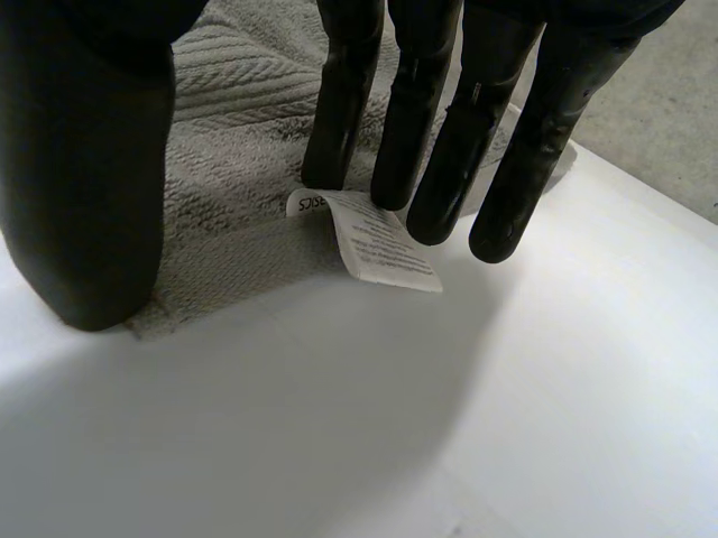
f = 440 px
Subtracting the depth of the point at x=684, y=34 from that of the point at x=599, y=157 gives 73 millimetres.
From the lens, the point at x=661, y=186 is about 505 millimetres away.
The photo places the point at x=666, y=76 at a depth of 472 millimetres.
Of the point at x=598, y=137 and the point at x=705, y=225, the camera is closer to the point at x=705, y=225.
